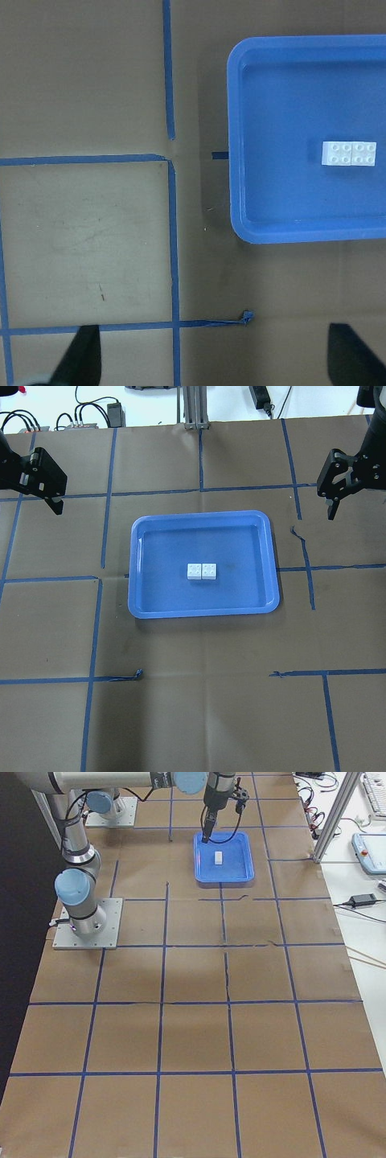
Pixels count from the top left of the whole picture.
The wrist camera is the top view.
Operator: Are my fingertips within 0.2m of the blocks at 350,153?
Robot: no
